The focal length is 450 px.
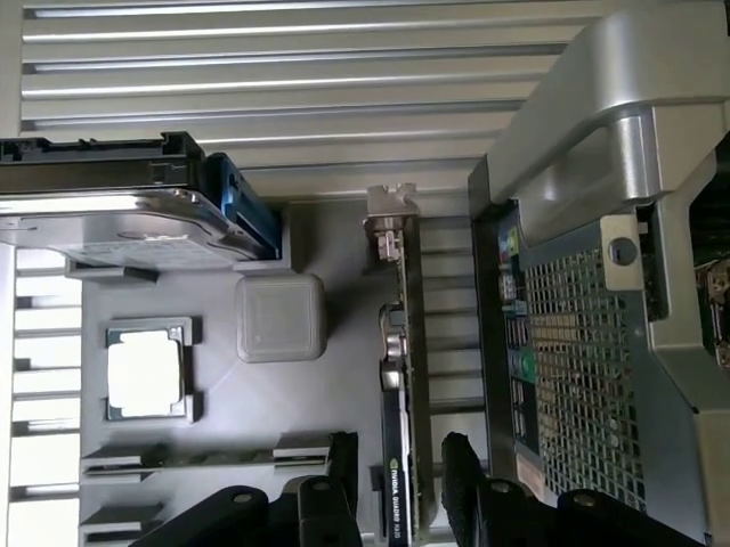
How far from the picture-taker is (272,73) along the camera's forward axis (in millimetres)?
308

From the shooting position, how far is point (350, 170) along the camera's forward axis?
11.85 inches

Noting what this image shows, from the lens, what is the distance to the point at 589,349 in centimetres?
17.6

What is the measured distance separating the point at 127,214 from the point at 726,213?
0.332 meters

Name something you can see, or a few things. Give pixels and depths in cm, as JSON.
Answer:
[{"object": "gpu", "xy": [400, 376], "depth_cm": 21.0}]

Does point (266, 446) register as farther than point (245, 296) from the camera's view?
Yes

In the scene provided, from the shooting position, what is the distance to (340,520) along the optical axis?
0.269ft

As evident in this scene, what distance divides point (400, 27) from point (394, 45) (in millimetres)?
14

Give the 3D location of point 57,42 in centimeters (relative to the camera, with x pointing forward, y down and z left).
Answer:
(31.1, -16.6, 21.5)

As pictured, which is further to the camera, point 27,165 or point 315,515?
point 27,165

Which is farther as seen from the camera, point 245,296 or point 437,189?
point 437,189

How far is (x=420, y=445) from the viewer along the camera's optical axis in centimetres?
27.2

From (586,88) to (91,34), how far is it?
13.01 inches

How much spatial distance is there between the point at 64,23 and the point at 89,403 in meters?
0.263

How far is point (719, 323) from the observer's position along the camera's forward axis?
27.1cm

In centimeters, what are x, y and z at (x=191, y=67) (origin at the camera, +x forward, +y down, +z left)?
(30.8, -14.6, 12.0)

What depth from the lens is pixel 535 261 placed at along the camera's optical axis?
225mm

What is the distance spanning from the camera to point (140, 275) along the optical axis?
268 millimetres
